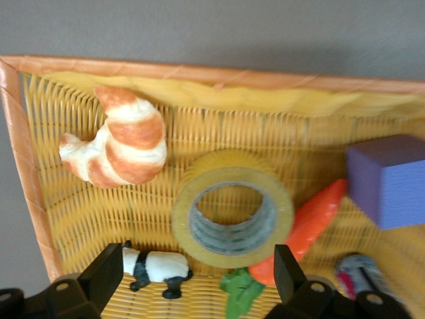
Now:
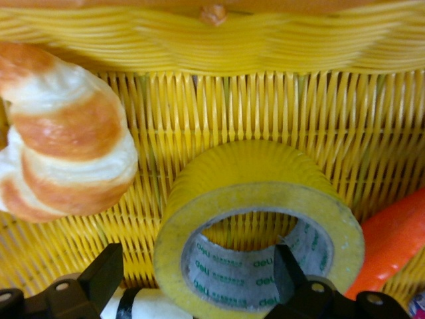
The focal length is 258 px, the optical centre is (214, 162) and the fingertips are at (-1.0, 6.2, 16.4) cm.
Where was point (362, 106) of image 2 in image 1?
[297, 133]
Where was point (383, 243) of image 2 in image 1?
[309, 217]
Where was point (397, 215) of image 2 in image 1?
[317, 200]
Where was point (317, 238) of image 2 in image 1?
[269, 209]
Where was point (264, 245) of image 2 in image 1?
[239, 221]
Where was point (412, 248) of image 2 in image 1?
[326, 219]
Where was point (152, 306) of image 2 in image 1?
[160, 260]
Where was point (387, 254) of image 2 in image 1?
[311, 223]
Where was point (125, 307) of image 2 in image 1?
[141, 260]
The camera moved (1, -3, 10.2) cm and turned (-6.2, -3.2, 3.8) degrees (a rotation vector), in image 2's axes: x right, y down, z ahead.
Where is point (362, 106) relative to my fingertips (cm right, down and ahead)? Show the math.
Same point in image 1: (297, 133)
Lens distortion: small
Without the rotation = (297, 133) rotated by (6.2, 3.2, -3.8) degrees = (312, 97)
Shift in x = 312 - 362 = -50 px
Pixels from centre = 312 - 214 = 98 px
Depth = (focal length * move right - pixels from centre * move ahead) / shift = (258 * 1 - 98 * 10.2) / (-50) = (258 - 999.6) / (-50) = -741.6 / (-50) = 14.8 cm
Right of the camera = (x - centre x) * depth / focal length = (362 - 214) * 14.8 / 258 = 8.5 cm
Down from the camera = (y - centre y) * depth / focal length = (106 - 162) * 14.8 / 258 = -3.2 cm
Offset = (right, down, depth) - fingertips = (8.5, -3.2, 14.8) - (-1.0, 6.2, 16.4) = (9.5, -9.4, -1.6) cm
Between the fingers? no
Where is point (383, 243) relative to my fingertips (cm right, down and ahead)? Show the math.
Same point in image 1: (309, 217)
Lens distortion: small
Without the rotation = (309, 217) rotated by (6.2, 3.2, -3.8) degrees = (327, 182)
Shift in y = 182 - 243 = -61 px
Pixels from centre = 182 - 162 = 20 px
Depth = (focal length * move down - pixels from centre * move ahead) / shift = (258 * (-3) - 20 * 10.2) / (-61) = (-774 - 204) / (-61) = -978 / (-61) = 16.0 cm
Right of the camera = (x - centre x) * depth / focal length = (383 - 214) * 16.0 / 258 = 10.5 cm
Down from the camera = (y - centre y) * depth / focal length = (243 - 162) * 16.0 / 258 = 5.0 cm
Offset = (right, down, depth) - fingertips = (10.5, 5.0, 16.0) - (-1.0, 6.2, 16.4) = (11.5, -1.2, -0.4) cm
Between the fingers? no
